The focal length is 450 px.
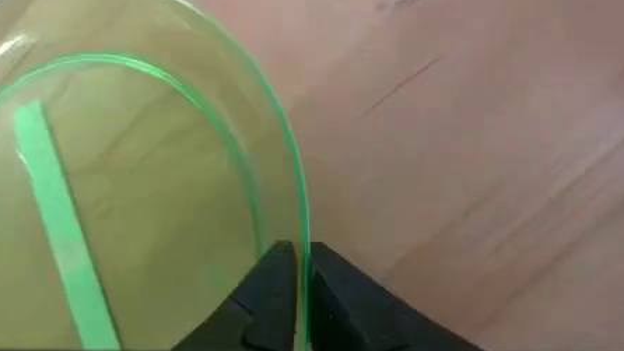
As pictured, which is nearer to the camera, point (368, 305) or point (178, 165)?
point (368, 305)

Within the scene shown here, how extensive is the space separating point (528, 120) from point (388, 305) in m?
0.062

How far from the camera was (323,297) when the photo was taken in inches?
3.18

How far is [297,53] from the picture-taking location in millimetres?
123

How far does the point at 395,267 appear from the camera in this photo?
0.373ft

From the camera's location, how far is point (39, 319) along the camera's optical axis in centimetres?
12.9

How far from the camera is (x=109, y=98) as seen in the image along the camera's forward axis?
12.9 cm

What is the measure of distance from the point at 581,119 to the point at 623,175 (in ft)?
0.049

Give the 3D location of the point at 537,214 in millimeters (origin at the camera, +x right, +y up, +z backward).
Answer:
(51, -9, -108)

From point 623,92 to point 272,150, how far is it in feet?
0.266

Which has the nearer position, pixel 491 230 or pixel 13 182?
pixel 491 230

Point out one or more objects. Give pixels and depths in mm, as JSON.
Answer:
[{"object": "neon green plate", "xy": [79, 209], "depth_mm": 128}]

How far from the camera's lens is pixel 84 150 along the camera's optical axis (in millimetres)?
129

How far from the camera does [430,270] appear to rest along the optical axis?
0.368 ft

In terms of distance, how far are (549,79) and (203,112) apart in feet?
0.283

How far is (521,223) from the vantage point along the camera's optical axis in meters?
0.109

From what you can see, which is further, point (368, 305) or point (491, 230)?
point (491, 230)

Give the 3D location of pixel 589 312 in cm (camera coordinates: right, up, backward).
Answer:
(6.0, -3.0, -10.5)
